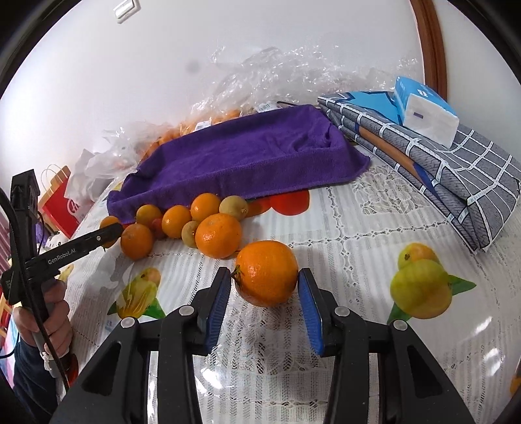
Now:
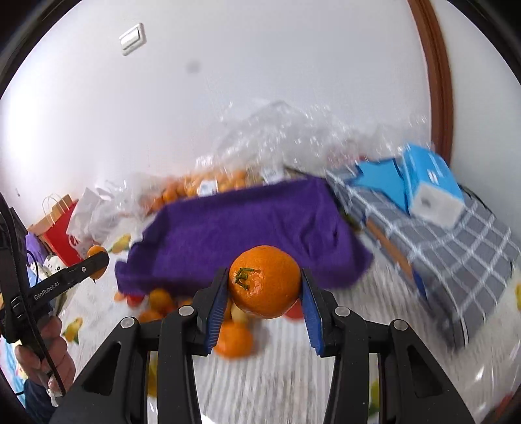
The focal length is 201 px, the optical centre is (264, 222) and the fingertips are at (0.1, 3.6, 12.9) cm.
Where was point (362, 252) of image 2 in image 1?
[358, 156]
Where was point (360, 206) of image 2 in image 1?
[353, 116]
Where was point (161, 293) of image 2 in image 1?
[150, 208]
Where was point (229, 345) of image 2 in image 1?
[215, 244]
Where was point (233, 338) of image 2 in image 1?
[221, 237]
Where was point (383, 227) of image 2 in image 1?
[376, 128]
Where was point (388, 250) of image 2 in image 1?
[385, 153]
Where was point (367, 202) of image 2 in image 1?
[359, 111]
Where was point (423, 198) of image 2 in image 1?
[414, 109]
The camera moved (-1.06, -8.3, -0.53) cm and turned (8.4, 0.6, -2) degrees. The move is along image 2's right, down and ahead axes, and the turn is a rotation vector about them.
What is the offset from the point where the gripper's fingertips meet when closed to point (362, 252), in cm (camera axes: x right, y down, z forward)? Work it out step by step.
Match in image 1: (358, 156)
Lens distortion: too large to triangulate
Estimated depth ≈ 23.2 cm
Right of the camera ≈ 12.5 cm
Down from the camera ≈ 3.8 cm
From the fingertips = (right, down, depth) - fingertips = (12.5, 3.8, 23.2) - (0.1, 3.6, 12.9) = (12.4, 0.2, 10.3) cm
Would the fingertips close on that exact spot? no
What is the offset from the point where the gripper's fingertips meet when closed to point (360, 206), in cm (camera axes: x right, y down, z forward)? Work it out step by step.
Match in image 1: (353, 116)
Lens distortion: too large to triangulate
Estimated depth ≈ 24.9 cm
Right of the camera ≈ 13.1 cm
Down from the camera ≈ -2.1 cm
From the fingertips = (right, down, depth) - fingertips = (13.1, -2.1, 24.9) - (0.1, 3.6, 12.9) = (13.0, -5.7, 12.0) cm
Would the fingertips close on that exact spot? no
